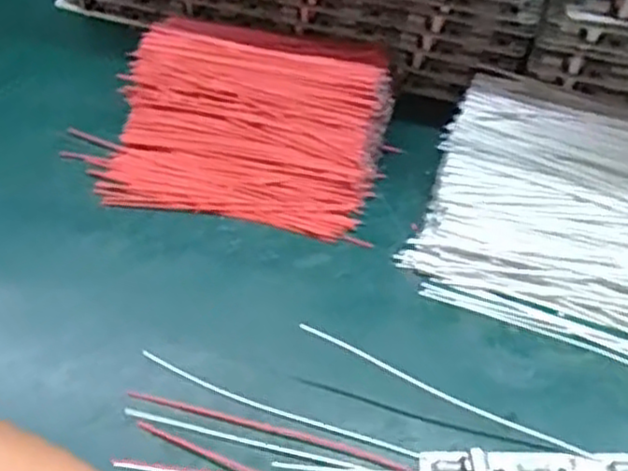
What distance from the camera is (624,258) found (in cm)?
38.4

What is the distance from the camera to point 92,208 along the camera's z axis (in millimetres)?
417

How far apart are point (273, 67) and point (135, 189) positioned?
4.25 inches

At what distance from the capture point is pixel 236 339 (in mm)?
379

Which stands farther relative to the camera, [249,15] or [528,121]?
[249,15]

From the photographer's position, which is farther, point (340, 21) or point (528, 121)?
point (340, 21)

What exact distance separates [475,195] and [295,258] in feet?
0.33

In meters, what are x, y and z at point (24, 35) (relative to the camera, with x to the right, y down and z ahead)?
(-0.202, -0.140, 0.504)

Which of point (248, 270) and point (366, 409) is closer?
point (366, 409)

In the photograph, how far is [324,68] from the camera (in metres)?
0.43

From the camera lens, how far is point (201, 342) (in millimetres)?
378

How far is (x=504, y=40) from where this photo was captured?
0.43 metres

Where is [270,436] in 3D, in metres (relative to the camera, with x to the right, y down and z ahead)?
(-0.021, 0.095, 0.354)

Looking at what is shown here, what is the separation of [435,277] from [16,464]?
8.68 inches

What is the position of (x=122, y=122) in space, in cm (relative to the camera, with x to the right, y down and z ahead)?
(-11.8, -7.0, 45.1)

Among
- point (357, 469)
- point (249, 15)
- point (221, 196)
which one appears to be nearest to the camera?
point (357, 469)

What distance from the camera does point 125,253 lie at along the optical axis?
402mm

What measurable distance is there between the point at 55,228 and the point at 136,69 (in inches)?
4.26

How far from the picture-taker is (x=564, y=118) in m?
0.41

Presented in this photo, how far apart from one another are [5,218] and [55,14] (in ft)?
0.55

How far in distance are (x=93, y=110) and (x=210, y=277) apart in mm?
140

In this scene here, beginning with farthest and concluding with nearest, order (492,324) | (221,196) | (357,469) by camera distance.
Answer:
(221,196) > (492,324) > (357,469)

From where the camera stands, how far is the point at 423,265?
39.5cm
